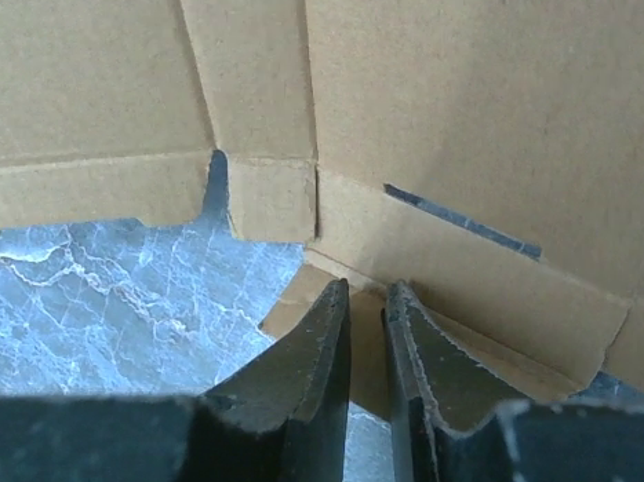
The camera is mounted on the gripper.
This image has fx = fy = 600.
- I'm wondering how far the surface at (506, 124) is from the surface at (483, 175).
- around 1.4cm
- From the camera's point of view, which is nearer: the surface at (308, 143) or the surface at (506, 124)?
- the surface at (506, 124)
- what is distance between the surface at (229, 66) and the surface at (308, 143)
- around 2.5cm
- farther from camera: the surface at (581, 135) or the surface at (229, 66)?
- the surface at (229, 66)
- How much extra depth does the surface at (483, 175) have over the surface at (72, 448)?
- around 8.5cm
